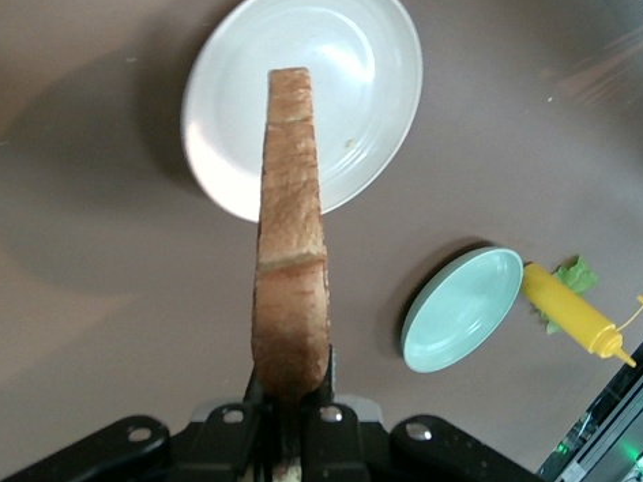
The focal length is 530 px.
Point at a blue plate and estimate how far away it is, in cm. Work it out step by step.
Location: (463, 304)
Endpoints: (406, 360), (514, 252)
Apparent size = √((514 - 406)² + (360 - 252)²) = 153 px
Real size ≈ 20.0 cm
Depth = focal length · real size / apparent size = 530 · 20.0 / 153 = 69.3 cm
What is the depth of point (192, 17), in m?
0.341
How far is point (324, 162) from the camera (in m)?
0.450
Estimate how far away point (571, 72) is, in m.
0.600
